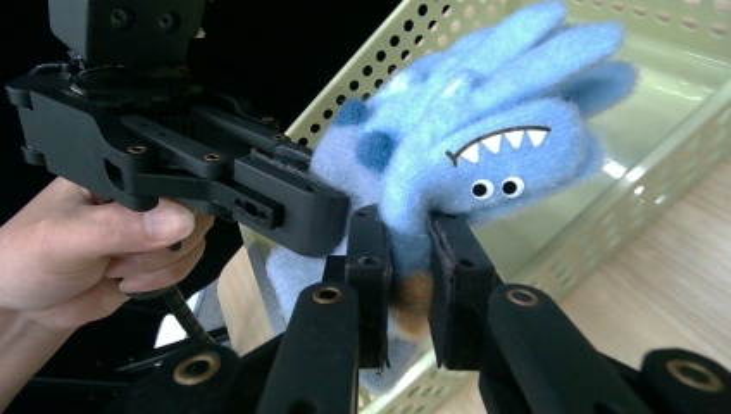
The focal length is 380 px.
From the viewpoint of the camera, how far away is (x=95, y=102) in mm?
136

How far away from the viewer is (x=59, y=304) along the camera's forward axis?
7.34 inches

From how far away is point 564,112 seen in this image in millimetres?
75

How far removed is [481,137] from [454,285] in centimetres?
3.2

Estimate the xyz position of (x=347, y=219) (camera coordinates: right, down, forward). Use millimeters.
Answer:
(-5, 4, 112)

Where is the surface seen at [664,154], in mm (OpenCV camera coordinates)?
(108, -19, 134)

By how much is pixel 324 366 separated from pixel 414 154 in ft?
0.175

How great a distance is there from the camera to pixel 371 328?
0.240 ft

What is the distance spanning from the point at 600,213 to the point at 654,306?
0.084 meters

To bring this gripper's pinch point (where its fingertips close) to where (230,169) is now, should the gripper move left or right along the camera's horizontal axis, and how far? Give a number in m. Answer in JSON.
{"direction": "left", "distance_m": 0.055}

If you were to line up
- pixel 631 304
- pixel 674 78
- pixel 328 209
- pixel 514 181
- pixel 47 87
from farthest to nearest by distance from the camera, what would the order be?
pixel 674 78 > pixel 631 304 > pixel 47 87 > pixel 328 209 > pixel 514 181

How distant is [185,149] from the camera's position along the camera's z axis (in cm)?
12.8

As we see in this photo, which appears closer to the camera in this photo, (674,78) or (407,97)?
(407,97)

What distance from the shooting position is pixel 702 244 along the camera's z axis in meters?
0.182

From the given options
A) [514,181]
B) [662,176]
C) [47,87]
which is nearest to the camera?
[514,181]

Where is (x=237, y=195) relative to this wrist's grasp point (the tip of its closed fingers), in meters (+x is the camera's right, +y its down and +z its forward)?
(-0.052, -0.010, 0.013)

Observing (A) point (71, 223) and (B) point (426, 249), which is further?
(A) point (71, 223)

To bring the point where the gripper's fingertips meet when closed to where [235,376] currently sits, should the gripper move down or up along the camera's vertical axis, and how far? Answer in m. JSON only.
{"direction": "down", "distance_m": 0.017}

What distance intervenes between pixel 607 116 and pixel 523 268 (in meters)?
0.144

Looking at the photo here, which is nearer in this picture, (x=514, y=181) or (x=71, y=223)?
(x=514, y=181)

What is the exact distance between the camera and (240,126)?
0.540ft

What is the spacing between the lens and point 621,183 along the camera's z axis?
138 mm

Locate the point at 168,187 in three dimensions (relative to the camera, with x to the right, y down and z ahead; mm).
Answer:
(-66, -7, 125)

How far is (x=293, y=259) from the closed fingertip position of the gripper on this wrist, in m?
0.034

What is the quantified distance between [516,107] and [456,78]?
0.016 metres

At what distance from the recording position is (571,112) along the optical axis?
0.075m
